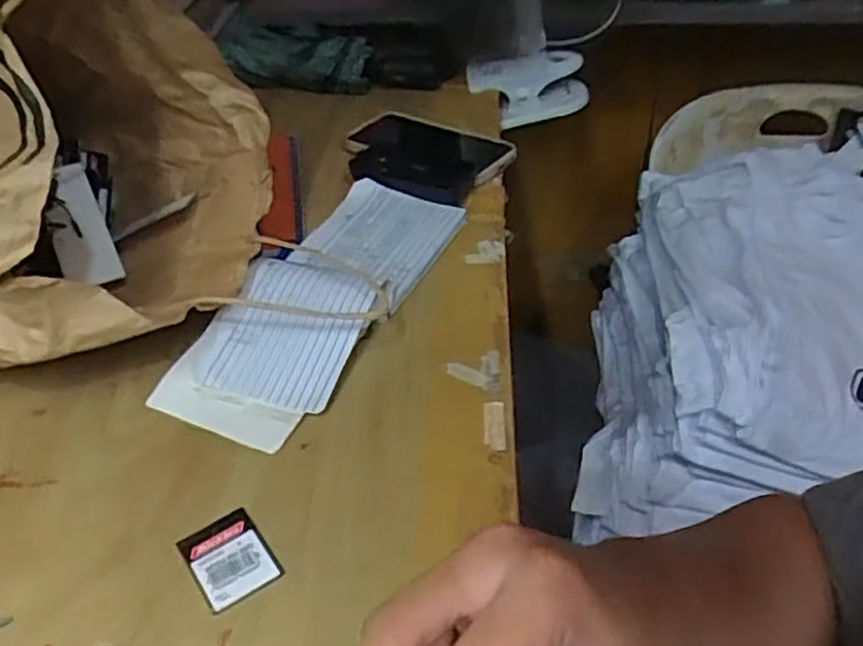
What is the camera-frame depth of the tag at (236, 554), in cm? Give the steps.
Opposite edges: (194, 579), (265, 540)
Actual size across the line of sight ≈ 4.1 cm
Apparent size = sqrt((265 - 194)^2 + (579 - 540)^2) = 81 px
Focal length ≈ 740 px
Distance from the camera = focal length * actual size / apparent size = 740 * 4.1 / 81 = 37.5 cm
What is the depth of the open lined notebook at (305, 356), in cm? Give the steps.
Opposite edges: (408, 196), (212, 433)
Actual size across the line of sight ≈ 22.0 cm
Apparent size = sqrt((408 - 212)^2 + (433 - 196)^2) = 308 px
Distance from the camera = focal length * actual size / apparent size = 740 * 22.0 / 308 = 52.9 cm
